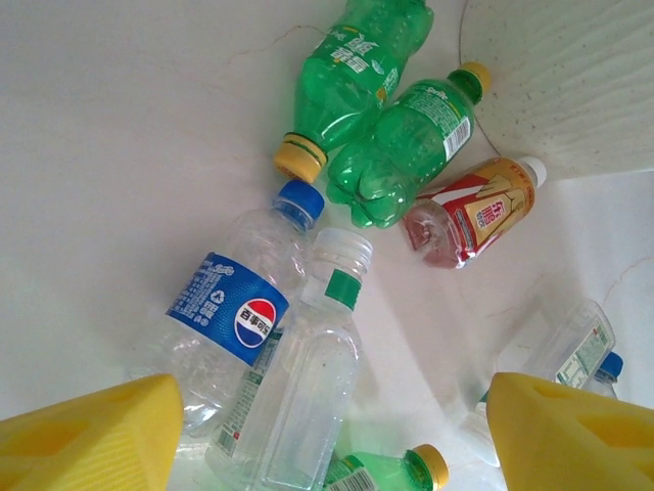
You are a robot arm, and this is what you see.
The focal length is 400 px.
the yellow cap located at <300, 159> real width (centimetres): 2.8
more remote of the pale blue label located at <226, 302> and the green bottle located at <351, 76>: green bottle
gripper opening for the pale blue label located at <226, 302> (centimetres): 5.1
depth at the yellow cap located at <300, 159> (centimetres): 24.6
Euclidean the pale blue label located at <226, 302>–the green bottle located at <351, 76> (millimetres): 152
